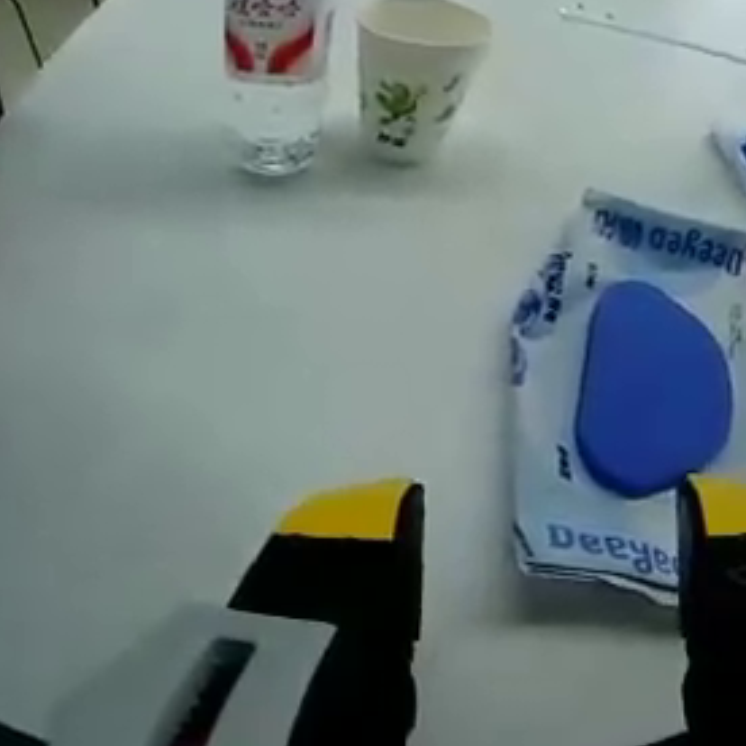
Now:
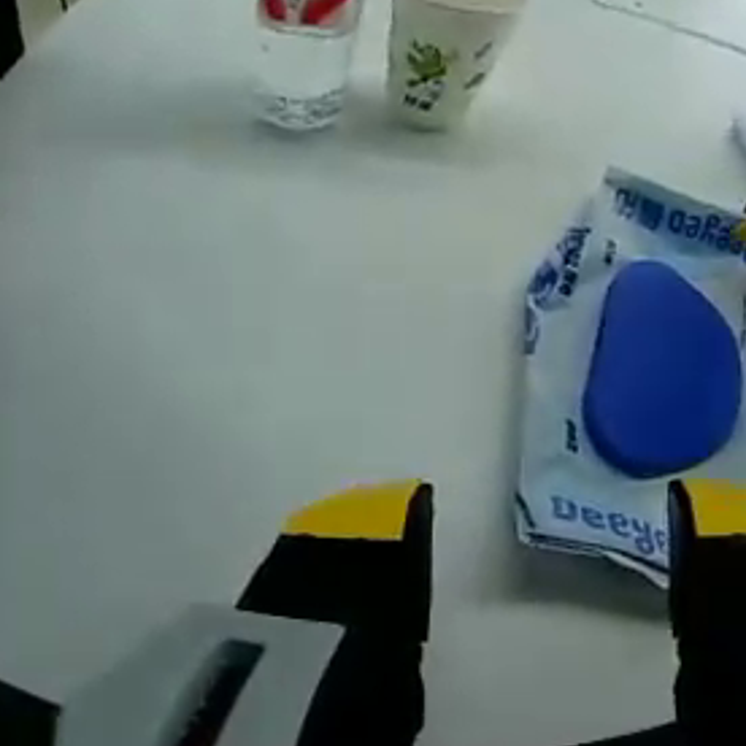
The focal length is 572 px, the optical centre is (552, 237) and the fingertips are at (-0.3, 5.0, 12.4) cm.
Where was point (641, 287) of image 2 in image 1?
[625, 308]
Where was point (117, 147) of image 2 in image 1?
[101, 205]
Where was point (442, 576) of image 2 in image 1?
[443, 608]
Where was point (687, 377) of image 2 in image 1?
[676, 393]
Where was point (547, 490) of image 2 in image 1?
[543, 519]
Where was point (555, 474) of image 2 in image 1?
[550, 502]
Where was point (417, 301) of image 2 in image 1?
[403, 340]
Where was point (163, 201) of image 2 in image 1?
[149, 258]
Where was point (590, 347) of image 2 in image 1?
[578, 372]
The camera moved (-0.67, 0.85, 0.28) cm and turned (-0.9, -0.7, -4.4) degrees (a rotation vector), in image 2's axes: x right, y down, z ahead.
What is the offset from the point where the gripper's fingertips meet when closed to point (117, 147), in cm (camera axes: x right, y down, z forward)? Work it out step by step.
Same point in image 1: (101, 205)
Lens distortion: too large to triangulate
Estimated depth ≈ 22.6 cm
Right of the camera ≈ -22.1 cm
Down from the camera ≈ -4.6 cm
Offset = (right, down, depth) − fingertips = (-22.1, -4.6, 22.6) − (-0.3, 5.0, 12.4) = (-21.8, -9.6, 10.2) cm
Is that point where the fingertips would close? no
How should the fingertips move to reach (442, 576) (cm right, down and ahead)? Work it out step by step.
Same point in image 1: (443, 608)
Lens distortion: too large to triangulate
Estimated depth ≈ 16.1 cm
Right of the camera ≈ -3.6 cm
Down from the camera ≈ 11.1 cm
Offset = (right, down, depth) − fingertips = (-3.6, 11.1, 16.1) − (-0.3, 5.0, 12.4) = (-3.3, 6.1, 3.7) cm
Is that point where the fingertips would close? no
